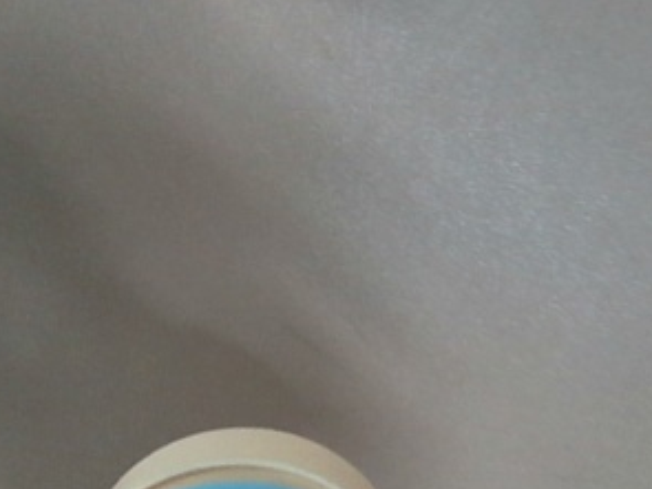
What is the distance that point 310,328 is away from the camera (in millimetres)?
208

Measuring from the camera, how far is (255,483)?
0.13 metres

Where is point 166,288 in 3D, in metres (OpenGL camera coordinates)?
(-0.038, -0.011, -0.205)

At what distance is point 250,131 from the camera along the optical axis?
201mm

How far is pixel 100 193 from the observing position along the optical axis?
0.658ft

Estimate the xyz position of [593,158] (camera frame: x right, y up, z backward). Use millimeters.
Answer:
(64, 21, -207)

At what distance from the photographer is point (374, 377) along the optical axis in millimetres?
211

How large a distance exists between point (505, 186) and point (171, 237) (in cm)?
8.1

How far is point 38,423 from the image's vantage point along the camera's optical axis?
8.15 inches

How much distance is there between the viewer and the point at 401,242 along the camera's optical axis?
20.7cm

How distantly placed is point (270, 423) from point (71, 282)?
5.9 cm

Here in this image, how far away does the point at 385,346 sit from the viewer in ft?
0.69

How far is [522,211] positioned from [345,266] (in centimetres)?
4.5

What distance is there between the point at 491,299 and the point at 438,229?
0.02 metres

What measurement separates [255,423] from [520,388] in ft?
0.22

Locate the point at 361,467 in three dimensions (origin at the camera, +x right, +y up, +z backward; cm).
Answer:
(0.9, -5.6, -21.4)

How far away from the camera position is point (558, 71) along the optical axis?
204 millimetres

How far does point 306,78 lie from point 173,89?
0.03m
